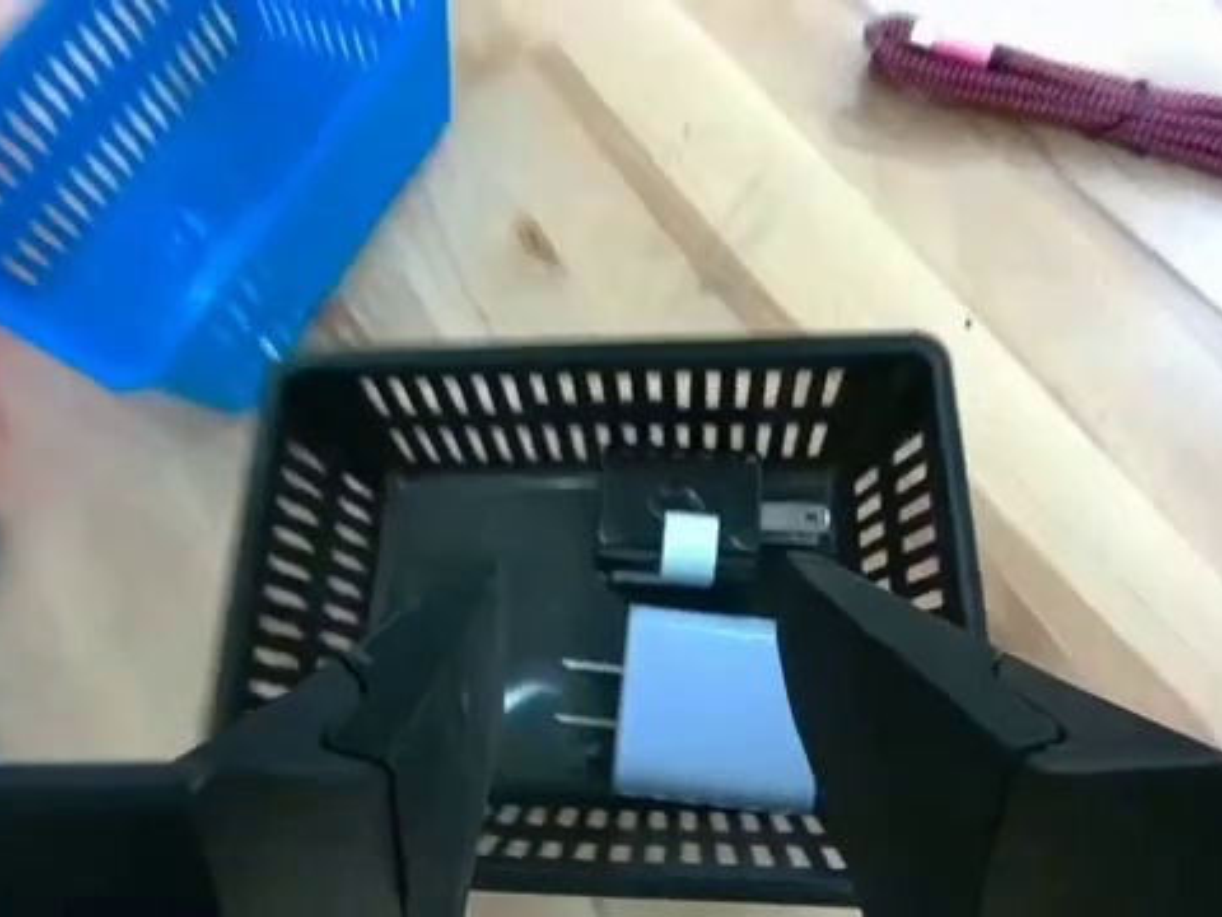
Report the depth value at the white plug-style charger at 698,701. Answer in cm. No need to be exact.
Somewhere near 18cm.
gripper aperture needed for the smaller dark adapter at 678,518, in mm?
Best guess: 36mm.
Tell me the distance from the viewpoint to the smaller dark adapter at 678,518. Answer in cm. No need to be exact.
I'd estimate 19cm.
